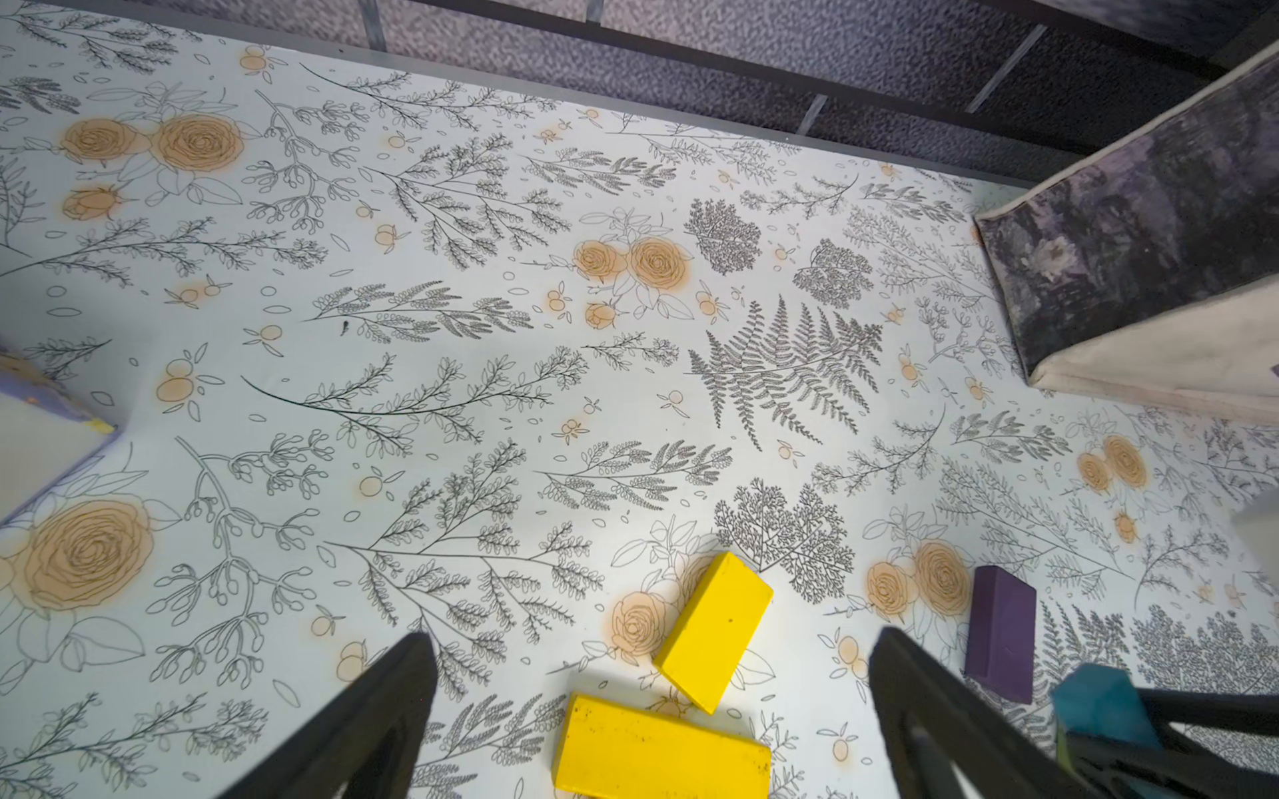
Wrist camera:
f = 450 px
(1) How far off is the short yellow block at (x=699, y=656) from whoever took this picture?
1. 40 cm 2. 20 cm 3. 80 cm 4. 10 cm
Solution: 2
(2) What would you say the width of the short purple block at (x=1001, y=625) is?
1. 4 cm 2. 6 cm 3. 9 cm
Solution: 1
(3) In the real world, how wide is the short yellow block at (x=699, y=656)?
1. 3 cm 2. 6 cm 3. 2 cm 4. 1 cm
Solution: 1
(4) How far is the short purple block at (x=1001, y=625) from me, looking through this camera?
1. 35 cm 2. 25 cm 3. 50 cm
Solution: 2
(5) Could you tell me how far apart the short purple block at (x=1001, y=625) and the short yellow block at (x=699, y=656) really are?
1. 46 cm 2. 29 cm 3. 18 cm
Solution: 3
